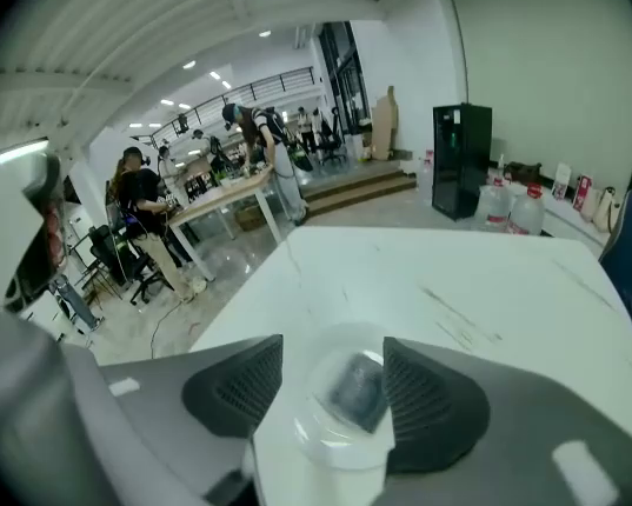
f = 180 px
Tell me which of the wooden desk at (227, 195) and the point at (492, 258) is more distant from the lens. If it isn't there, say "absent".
wooden desk at (227, 195)

